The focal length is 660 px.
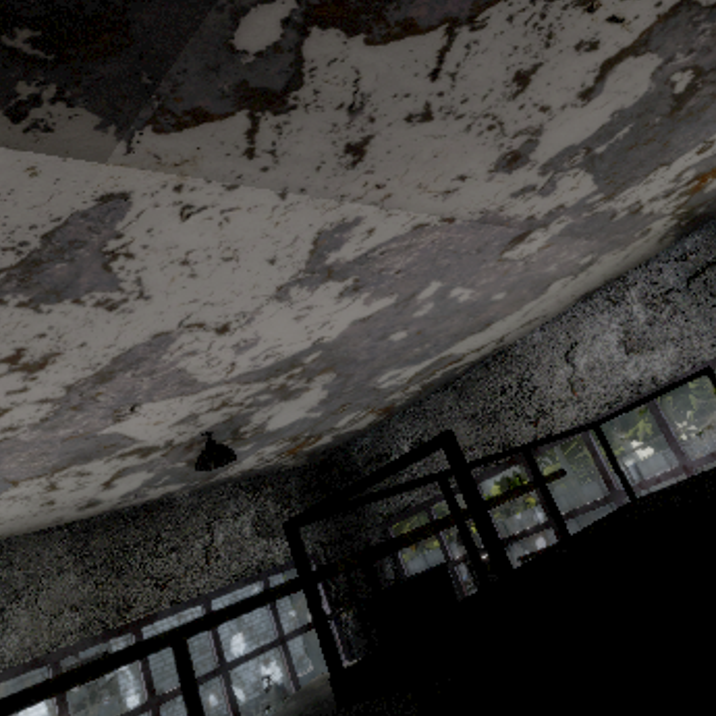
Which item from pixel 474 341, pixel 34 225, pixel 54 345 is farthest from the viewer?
pixel 474 341

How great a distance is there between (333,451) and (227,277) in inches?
401

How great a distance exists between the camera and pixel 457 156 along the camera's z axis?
511 centimetres

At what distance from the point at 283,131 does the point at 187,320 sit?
2.59m

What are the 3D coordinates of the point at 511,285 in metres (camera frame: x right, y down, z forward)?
(2.10, -1.02, 8.87)

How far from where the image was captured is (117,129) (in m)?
3.55

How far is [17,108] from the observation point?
10.4 ft

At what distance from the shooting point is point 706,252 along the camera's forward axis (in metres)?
9.72

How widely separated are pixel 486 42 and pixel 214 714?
38.5 meters

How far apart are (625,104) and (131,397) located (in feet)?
19.0

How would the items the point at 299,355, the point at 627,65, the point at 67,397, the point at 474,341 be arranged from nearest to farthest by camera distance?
the point at 627,65 < the point at 67,397 < the point at 299,355 < the point at 474,341

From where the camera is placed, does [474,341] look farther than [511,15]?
Yes

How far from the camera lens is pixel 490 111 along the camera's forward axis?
4657mm

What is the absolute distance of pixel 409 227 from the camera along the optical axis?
6012mm

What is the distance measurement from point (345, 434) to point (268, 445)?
7.62ft

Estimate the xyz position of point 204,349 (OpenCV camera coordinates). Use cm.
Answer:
(-156, -13, 696)

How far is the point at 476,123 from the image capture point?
475 centimetres

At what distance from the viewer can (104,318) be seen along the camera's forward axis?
5543mm

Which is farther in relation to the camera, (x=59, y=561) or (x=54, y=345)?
(x=59, y=561)

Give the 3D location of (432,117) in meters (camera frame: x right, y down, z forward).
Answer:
(0.53, -1.71, 4.47)

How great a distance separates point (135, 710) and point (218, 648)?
1.64m

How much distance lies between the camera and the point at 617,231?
8415 mm

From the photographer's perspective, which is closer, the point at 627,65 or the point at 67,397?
the point at 627,65
